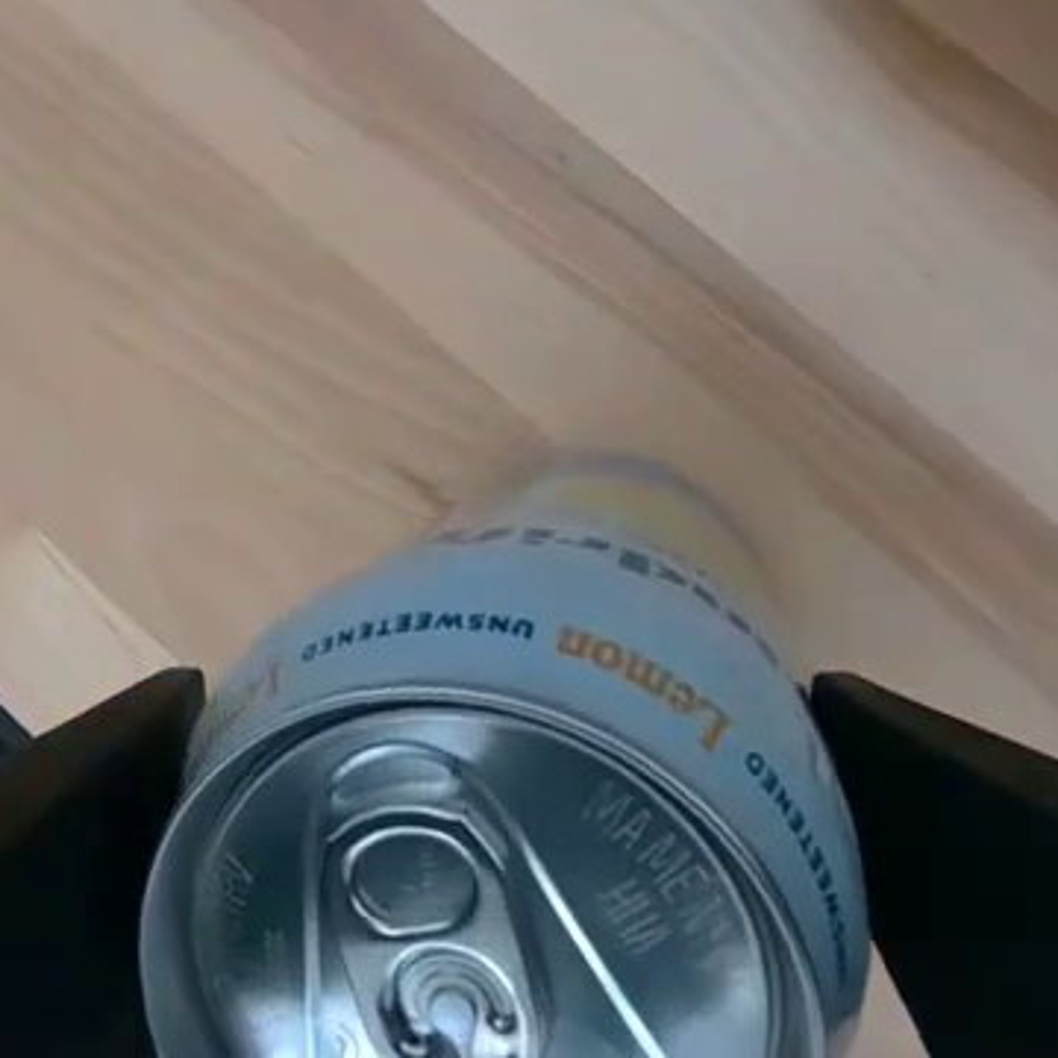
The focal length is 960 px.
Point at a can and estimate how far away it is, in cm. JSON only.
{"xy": [509, 850], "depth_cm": 7.5}
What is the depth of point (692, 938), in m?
0.07
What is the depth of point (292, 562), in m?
0.18
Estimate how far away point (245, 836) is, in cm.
7.6
